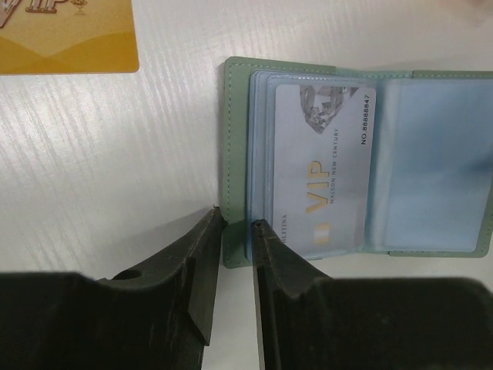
[request] If y increases upward from the bottom of the image, is the y of the gold card @ (x=48, y=36) minus the y of the silver-grey VIP card @ (x=324, y=117) negative or positive?
[reply] positive
[request] Which side of the silver-grey VIP card @ (x=324, y=117), left or right from the camera's view, can a gripper come in from sideways with no risk of bumping the gold card @ (x=48, y=36)?
[reply] right
[request] Does the right side of the frame lie nearer to the card holder @ (x=430, y=180) than the left side does?
[reply] yes
